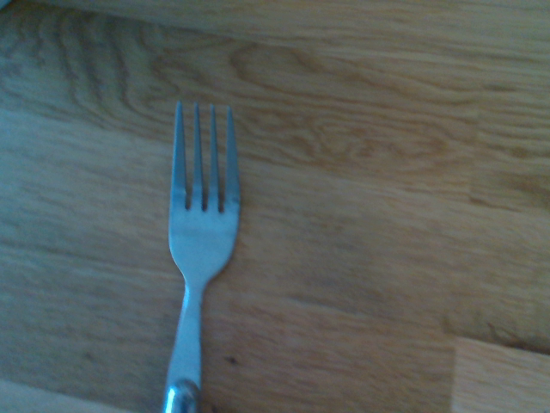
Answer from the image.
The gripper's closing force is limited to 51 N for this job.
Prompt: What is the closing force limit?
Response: The closing force limit is 51 N.

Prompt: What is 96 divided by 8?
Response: 96 divided by 8 is 12.

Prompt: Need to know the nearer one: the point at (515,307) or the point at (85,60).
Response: The point at (515,307) is closer to the camera.

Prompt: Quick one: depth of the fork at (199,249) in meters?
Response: It's about 0.203 meters away.

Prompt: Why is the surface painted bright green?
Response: The surface isn't green; it is brown wood with visible grain.

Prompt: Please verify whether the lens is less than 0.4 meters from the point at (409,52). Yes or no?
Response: Yes

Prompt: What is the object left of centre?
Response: A metal fork

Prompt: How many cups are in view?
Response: Zero

